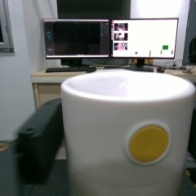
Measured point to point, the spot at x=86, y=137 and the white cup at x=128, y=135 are 16mm apart.
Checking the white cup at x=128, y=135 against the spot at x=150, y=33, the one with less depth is the white cup at x=128, y=135.
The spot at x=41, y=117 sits 78mm from the camera.
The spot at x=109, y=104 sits 60mm from the camera.
